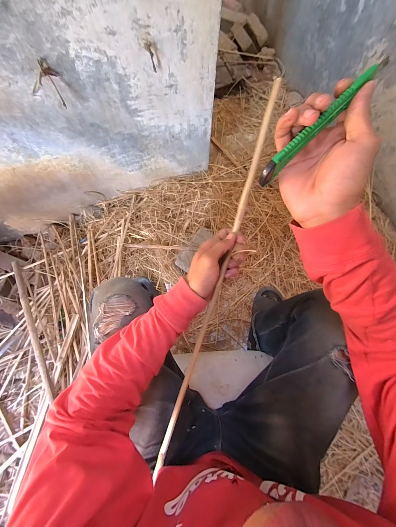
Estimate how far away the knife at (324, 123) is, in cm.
21.2
